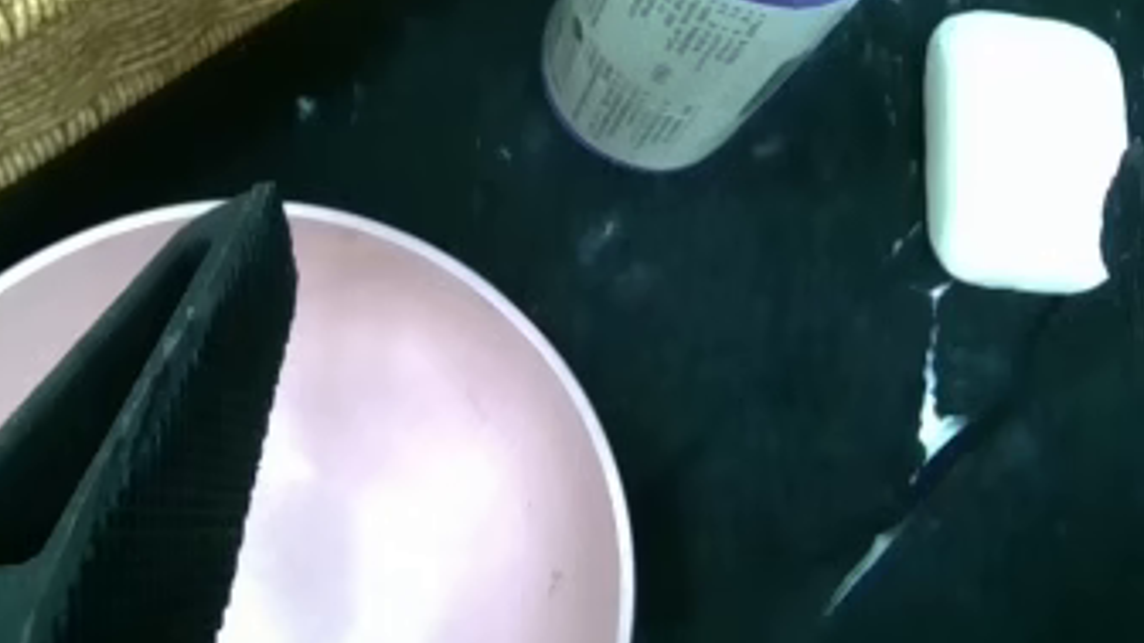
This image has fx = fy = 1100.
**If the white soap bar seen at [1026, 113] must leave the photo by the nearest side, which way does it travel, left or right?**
right

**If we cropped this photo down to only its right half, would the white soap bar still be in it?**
yes

